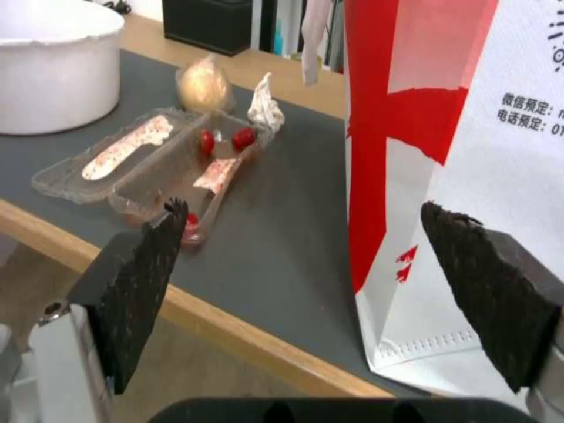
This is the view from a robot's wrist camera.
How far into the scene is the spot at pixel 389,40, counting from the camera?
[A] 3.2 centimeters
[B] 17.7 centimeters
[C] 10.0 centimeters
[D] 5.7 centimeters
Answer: B
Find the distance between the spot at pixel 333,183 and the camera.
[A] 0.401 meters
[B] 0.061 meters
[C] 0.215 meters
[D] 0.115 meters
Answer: A
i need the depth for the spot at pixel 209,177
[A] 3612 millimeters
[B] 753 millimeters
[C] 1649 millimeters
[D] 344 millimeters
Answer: D
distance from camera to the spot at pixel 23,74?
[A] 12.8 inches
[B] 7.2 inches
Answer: A
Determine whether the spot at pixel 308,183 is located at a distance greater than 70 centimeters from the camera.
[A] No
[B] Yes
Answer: A
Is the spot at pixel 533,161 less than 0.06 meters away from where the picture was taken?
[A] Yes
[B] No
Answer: B
